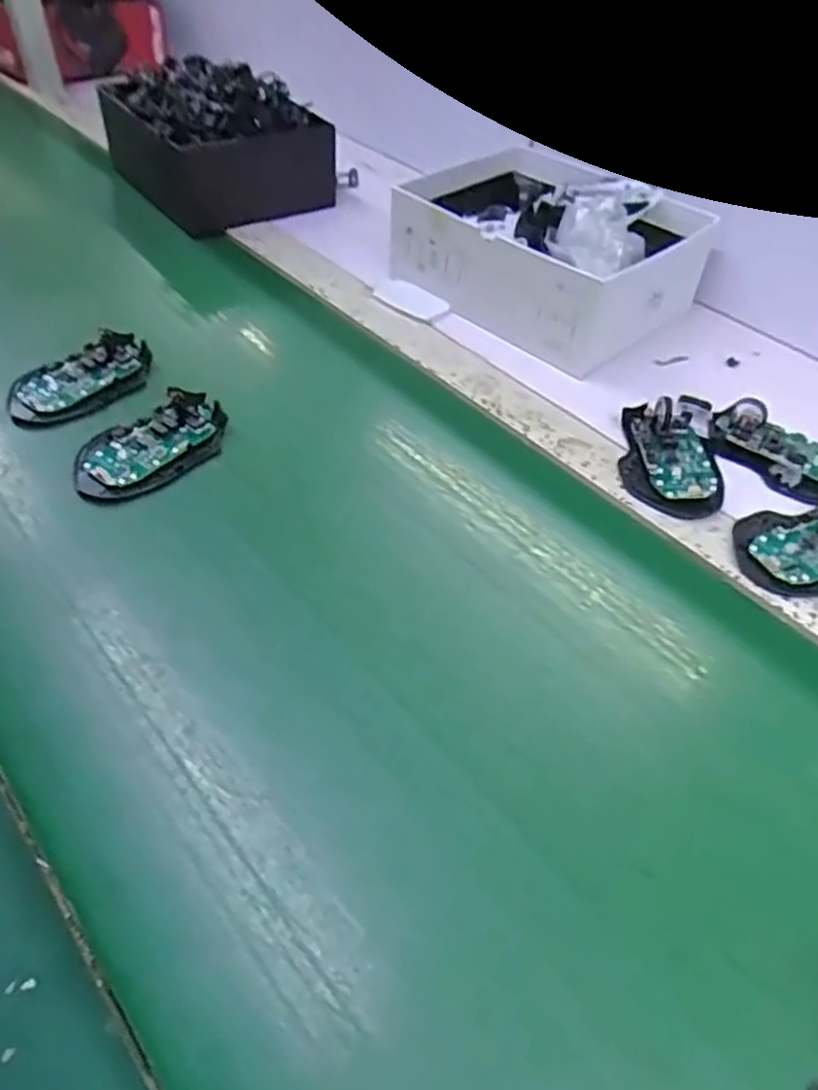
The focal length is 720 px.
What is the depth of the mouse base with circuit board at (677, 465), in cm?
53.5
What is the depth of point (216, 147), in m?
0.76
